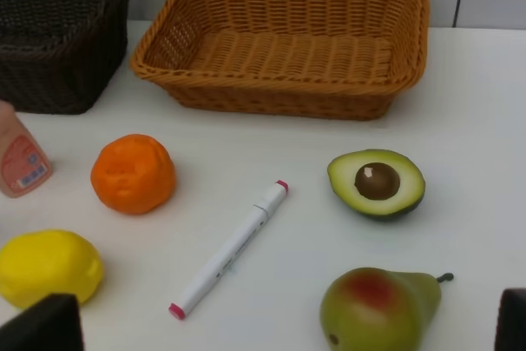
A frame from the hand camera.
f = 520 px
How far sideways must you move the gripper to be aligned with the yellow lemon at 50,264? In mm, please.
left: 169 millimeters
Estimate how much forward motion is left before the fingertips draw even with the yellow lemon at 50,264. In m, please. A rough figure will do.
0.24 meters
